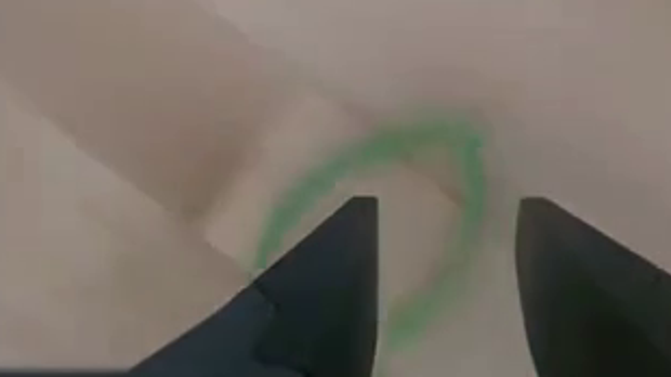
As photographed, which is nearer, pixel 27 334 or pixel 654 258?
pixel 654 258

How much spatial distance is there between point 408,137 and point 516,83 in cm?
2.9

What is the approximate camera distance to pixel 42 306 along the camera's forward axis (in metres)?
0.19

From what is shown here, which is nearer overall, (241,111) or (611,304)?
(611,304)

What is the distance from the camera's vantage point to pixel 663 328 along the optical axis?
65mm

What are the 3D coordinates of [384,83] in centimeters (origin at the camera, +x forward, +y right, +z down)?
(16.9, 1.2, -2.6)

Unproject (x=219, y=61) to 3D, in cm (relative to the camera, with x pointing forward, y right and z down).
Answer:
(17.5, -2.9, -3.2)

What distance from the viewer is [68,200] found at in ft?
0.60

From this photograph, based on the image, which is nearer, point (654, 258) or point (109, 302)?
point (654, 258)

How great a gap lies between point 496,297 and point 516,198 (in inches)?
0.96

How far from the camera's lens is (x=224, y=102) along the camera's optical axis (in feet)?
0.58

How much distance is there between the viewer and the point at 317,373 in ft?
0.20

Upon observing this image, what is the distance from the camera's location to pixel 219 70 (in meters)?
0.17

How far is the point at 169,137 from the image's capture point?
0.18 metres

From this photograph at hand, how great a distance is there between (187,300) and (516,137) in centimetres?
9.1

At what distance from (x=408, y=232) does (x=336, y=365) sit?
0.344 feet

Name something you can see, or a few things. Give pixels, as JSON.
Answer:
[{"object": "green rubber band", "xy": [399, 219]}]

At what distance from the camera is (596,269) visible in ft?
0.26
